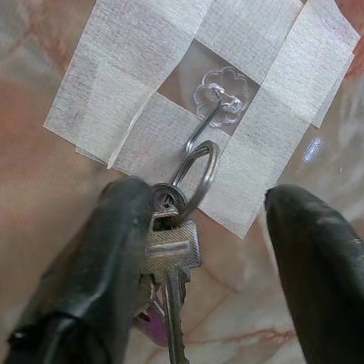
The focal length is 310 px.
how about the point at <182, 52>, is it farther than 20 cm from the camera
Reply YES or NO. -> NO
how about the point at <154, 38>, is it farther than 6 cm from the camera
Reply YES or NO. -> YES
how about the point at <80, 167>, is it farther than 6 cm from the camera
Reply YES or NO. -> YES
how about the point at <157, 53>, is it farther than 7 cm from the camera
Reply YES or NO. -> YES
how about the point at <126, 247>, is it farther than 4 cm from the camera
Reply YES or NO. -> YES
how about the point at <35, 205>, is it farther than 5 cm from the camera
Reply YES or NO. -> YES
